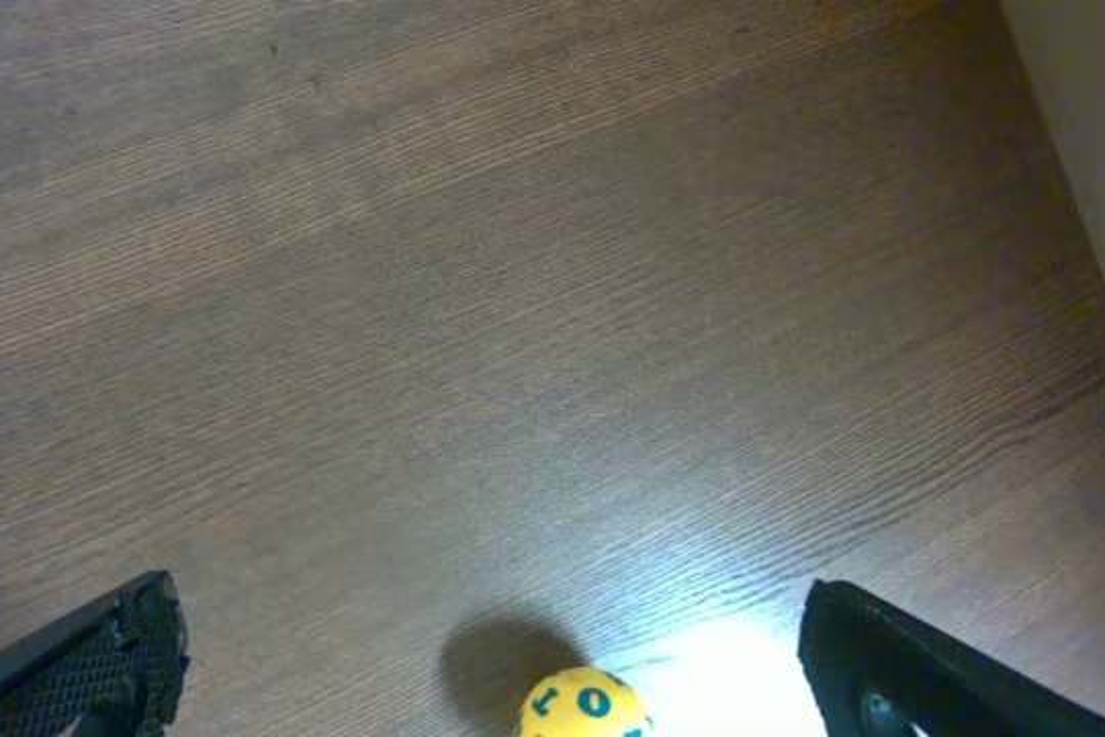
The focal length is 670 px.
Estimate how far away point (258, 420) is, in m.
0.31
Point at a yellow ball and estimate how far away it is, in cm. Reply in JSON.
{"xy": [582, 705], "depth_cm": 28.4}
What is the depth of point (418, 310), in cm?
33.2
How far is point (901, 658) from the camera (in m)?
0.07
